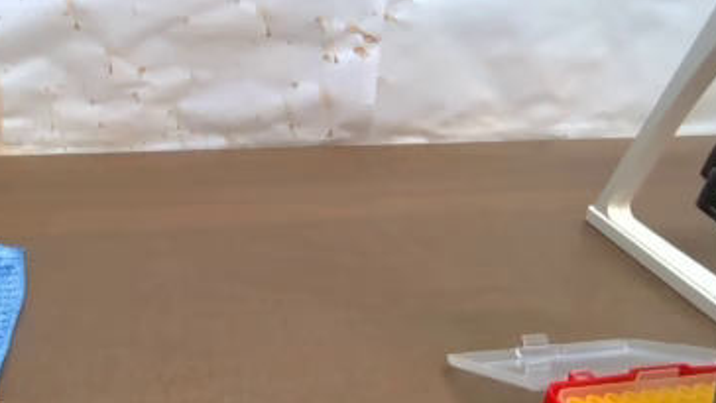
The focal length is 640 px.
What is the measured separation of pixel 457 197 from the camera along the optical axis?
584mm

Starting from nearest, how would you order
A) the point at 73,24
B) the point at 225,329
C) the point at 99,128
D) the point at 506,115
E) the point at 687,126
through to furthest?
the point at 225,329 < the point at 73,24 < the point at 99,128 < the point at 506,115 < the point at 687,126

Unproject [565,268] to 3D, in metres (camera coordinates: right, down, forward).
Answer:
(0.149, 0.049, 0.502)

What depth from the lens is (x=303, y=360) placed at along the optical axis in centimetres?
36.7

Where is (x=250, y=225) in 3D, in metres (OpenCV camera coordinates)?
(-0.084, 0.018, 0.493)

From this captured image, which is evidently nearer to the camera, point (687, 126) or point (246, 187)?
point (246, 187)

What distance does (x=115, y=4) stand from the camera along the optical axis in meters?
0.526

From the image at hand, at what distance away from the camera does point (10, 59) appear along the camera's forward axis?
20.14 inches

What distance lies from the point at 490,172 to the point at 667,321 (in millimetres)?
225

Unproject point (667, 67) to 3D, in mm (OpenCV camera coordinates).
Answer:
(328, -144, 762)

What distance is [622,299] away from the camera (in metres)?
0.475

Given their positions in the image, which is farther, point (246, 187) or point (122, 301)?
point (246, 187)

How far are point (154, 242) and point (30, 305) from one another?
0.343 ft

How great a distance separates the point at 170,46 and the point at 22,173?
6.82 inches

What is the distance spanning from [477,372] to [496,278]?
4.27 inches

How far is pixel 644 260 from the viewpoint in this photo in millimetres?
517

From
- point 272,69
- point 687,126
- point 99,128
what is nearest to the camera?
point 99,128

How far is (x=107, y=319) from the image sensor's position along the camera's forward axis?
0.369 meters

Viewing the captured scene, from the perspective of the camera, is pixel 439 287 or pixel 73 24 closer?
pixel 439 287

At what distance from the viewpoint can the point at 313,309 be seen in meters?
0.410

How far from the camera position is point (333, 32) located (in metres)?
0.607

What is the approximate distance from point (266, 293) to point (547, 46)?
1.419 feet

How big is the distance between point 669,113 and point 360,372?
11.70 inches
